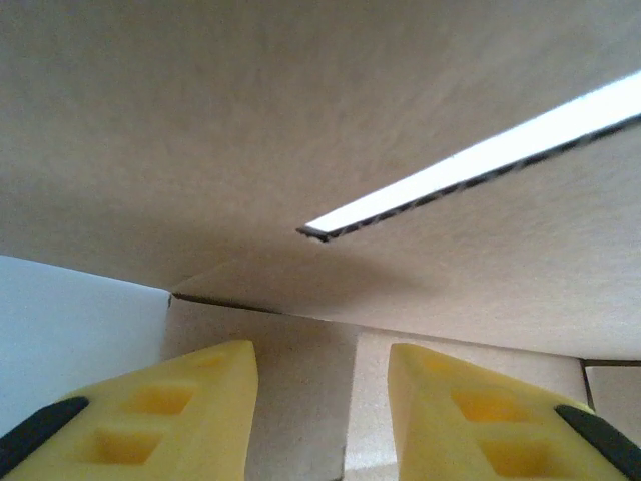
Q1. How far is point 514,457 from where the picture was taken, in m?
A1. The distance from the camera to point 514,457 is 0.06 m.

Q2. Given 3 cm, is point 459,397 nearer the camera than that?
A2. No.

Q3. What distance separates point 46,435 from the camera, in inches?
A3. The distance between the lens and point 46,435 is 2 in.

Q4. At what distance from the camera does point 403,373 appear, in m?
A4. Relative to the camera, point 403,373 sits at a depth of 0.08 m.

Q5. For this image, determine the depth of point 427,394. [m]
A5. The distance from the camera to point 427,394 is 0.07 m.

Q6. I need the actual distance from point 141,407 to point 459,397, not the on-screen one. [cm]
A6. The distance of point 141,407 from point 459,397 is about 6 cm.

